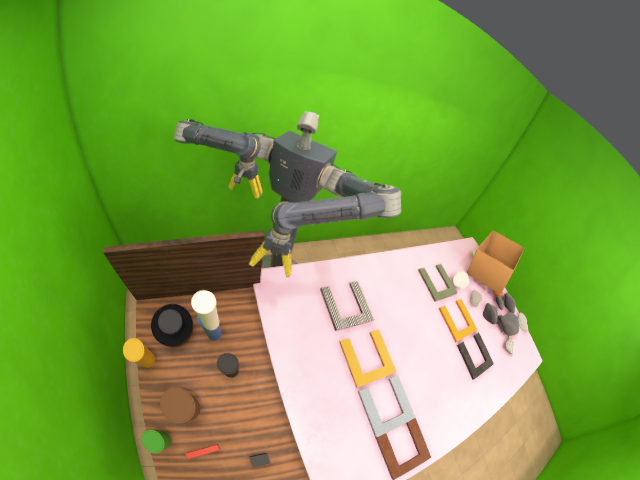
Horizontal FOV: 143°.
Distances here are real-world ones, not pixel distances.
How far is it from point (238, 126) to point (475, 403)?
224.4cm

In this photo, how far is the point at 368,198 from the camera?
802mm

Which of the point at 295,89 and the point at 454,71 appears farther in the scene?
the point at 454,71

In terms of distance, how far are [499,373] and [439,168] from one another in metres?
1.95

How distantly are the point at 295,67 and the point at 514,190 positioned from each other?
9.514 ft

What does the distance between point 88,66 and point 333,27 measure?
4.499 ft

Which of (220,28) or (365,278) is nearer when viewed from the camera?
(220,28)

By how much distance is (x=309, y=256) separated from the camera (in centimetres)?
252.8

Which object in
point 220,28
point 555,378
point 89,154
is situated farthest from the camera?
point 555,378

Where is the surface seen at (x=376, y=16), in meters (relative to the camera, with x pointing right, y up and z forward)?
(0.327, 1.292, 1.054)

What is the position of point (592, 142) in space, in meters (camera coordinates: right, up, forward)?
(2.836, 1.015, 1.414)

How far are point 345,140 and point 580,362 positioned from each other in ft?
11.69

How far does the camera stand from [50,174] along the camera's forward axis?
74.8 cm

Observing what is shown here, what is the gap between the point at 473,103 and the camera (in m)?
1.75

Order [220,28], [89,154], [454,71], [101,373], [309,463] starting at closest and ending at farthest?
[309,463] → [220,28] → [101,373] → [89,154] → [454,71]

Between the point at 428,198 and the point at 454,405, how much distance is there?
86.11 inches

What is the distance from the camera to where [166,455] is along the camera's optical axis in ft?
2.27

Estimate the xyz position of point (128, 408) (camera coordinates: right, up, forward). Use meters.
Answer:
(-1.390, -1.223, 1.195)

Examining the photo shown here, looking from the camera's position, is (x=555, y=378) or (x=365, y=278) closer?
(x=365, y=278)

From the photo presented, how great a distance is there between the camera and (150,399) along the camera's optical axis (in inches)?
32.93

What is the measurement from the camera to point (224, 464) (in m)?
0.75

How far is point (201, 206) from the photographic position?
1814 millimetres

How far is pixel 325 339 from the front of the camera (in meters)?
1.24
